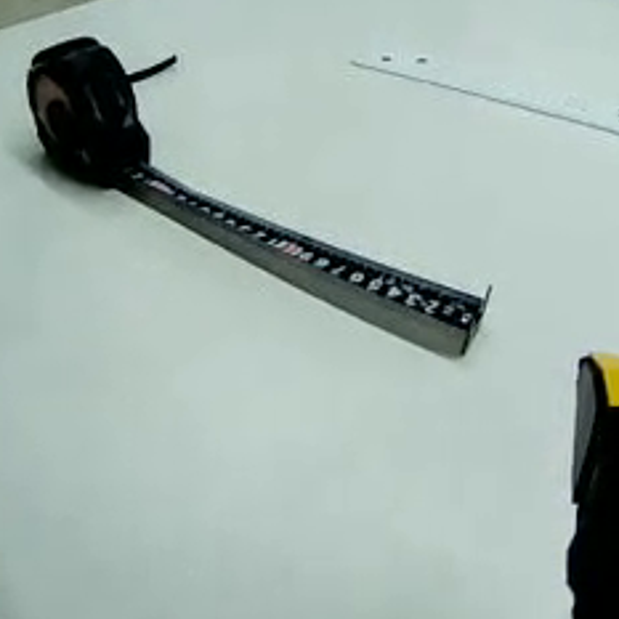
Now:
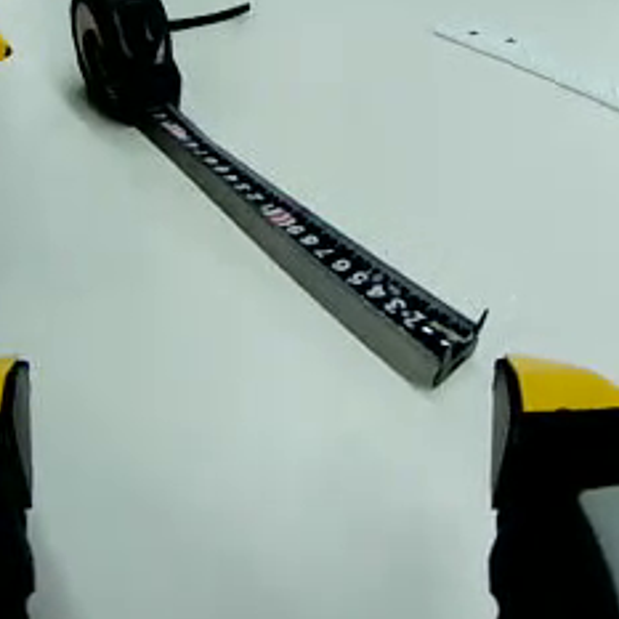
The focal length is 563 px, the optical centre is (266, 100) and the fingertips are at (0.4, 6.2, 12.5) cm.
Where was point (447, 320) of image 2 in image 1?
[458, 301]
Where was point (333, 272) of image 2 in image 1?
[352, 284]
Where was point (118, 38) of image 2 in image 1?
[90, 106]
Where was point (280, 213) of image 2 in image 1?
[286, 245]
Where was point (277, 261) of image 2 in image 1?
[296, 285]
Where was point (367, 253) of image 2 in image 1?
[376, 263]
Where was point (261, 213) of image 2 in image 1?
[270, 248]
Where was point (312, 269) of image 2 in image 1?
[331, 286]
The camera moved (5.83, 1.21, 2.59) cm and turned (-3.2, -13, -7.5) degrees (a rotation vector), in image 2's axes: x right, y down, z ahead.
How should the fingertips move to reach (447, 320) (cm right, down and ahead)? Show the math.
In image 1: (458, 301)
Lens distortion: noticeable, but triangulation still works here
With the camera's turn undone = (458, 301) rotated by (3.2, 13, 7.5) degrees = (579, 319)
Shift in x = 579 - 447 = 132 px
Pixels from centre = 579 - 266 = 313 px
Depth = (focal length * move right - pixels from centre * move ahead) / shift = (563 * 5.83 - 313 * 2.59) / 132 = (3282.29 - 810.67) / 132 = 2471.62 / 132 = 18.7 cm
Right of the camera ~ 6.6 cm
Down from the camera ~ 8.1 cm
Offset = (right, down, depth) - fingertips = (6.6, 8.1, 18.7) - (0.4, 6.2, 12.5) = (6.2, 1.9, 6.2) cm
Between the fingers? no
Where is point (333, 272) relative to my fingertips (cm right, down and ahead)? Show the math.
In image 1: (352, 284)
Lens distortion: small
With the camera's turn undone = (352, 284) rotated by (3.2, 13, 7.5) degrees = (462, 278)
Shift in x = 462 - 333 = 129 px
Pixels from centre = 462 - 266 = 196 px
Depth = (focal length * move right - pixels from centre * move ahead) / shift = (563 * 5.83 - 196 * 2.59) / 129 = (3282.29 - 507.64) / 129 = 2774.65 / 129 = 21.5 cm
Right of the camera ~ 2.6 cm
Down from the camera ~ 6.8 cm
Offset = (right, down, depth) - fingertips = (2.6, 6.8, 21.5) - (0.4, 6.2, 12.5) = (2.2, 0.6, 9.0) cm
Between the fingers? no
